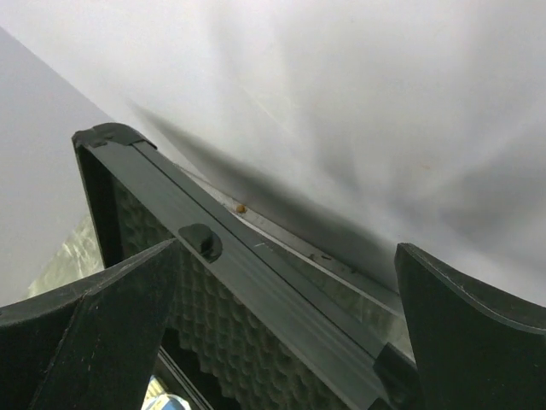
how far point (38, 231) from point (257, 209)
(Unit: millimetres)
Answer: 318
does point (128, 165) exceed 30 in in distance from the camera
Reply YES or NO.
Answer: NO
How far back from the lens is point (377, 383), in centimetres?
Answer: 17.6
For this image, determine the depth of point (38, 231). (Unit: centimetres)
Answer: 53.2
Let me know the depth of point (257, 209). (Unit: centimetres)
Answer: 44.3
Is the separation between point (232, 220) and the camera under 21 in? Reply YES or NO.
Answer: YES
